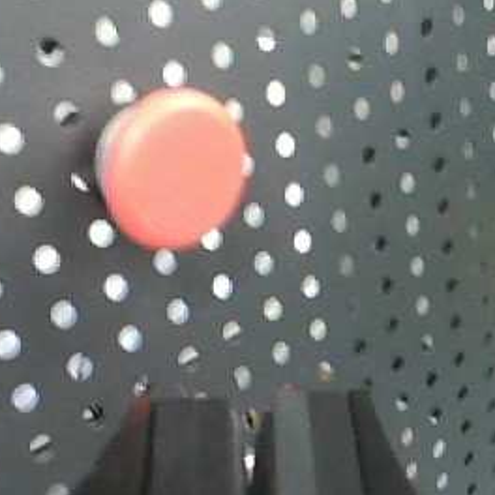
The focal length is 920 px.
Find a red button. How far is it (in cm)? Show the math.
Pixel: (171, 150)
Opposite edges: (108, 210), (236, 125)
Size in pixels = sqrt((236 - 108)^2 + (210 - 125)^2) = 154 px
Physical size ≈ 3.8 cm
Depth = focal length * physical size / size in pixels = 920 * 3.8 / 154 = 22.7 cm
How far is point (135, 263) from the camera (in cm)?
24.6
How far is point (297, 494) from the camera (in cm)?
8.9
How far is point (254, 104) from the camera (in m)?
0.258
